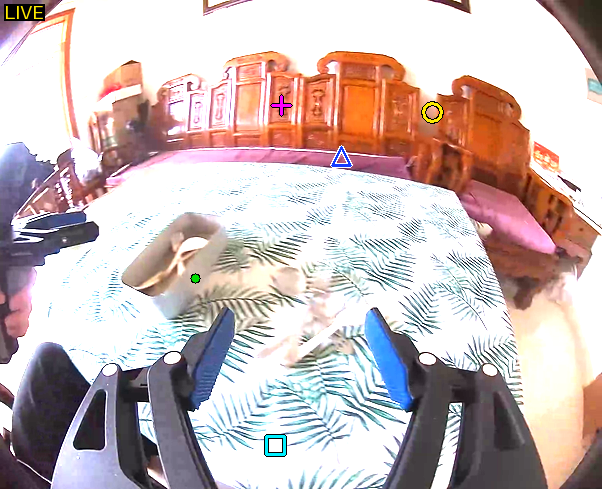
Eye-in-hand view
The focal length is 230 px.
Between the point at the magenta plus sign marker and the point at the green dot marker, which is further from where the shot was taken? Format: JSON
{"result": "point at the magenta plus sign marker"}
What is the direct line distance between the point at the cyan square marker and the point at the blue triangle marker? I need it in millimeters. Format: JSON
{"result_mm": 1237}
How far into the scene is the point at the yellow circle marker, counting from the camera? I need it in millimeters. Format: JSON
{"result_mm": 1005}
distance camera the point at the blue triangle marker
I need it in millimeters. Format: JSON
{"result_mm": 1154}
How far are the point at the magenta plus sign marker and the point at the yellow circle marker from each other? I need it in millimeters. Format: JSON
{"result_mm": 921}
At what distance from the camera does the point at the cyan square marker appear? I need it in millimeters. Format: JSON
{"result_mm": 181}
